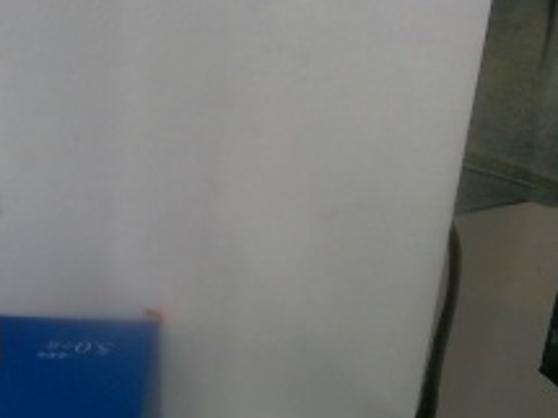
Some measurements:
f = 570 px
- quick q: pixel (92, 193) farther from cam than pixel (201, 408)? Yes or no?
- No
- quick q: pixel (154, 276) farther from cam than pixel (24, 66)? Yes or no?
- Yes
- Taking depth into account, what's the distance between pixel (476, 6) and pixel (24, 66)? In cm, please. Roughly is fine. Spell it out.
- Twenty centimetres
